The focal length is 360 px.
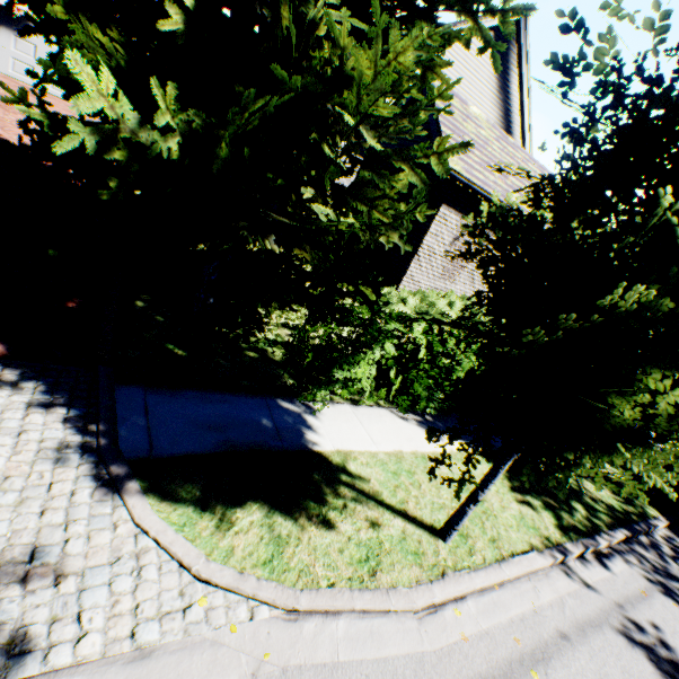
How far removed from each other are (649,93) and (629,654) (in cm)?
623

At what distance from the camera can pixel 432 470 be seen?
3823 mm

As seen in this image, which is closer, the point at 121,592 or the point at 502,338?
the point at 121,592

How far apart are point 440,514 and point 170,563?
11.6 feet

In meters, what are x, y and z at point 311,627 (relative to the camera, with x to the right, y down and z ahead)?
(-0.25, 2.53, 3.19)

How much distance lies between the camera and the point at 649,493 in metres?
8.47

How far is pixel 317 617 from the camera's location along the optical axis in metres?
3.28

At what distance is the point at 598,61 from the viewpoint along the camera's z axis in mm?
3136

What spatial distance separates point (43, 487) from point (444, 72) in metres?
19.0

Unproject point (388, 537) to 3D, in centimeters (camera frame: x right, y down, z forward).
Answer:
(58, 236, 434)

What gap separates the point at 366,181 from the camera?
4.83 m

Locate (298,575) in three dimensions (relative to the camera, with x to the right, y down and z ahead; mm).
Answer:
(-395, 2252, 3455)

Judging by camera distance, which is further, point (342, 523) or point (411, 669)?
point (342, 523)

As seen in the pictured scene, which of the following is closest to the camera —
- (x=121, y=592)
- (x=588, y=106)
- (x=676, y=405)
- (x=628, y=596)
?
(x=121, y=592)

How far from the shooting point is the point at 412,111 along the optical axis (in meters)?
5.23

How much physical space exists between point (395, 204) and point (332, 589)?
580 cm

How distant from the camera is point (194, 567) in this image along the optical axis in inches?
123

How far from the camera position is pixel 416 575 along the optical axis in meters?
4.04

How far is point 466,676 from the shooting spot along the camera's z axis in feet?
11.3

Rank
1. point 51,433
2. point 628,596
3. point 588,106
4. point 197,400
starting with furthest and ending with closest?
1. point 628,596
2. point 197,400
3. point 51,433
4. point 588,106

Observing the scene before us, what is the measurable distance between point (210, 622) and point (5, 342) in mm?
4158

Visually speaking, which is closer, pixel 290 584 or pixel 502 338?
pixel 290 584

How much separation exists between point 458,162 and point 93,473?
32.6 feet
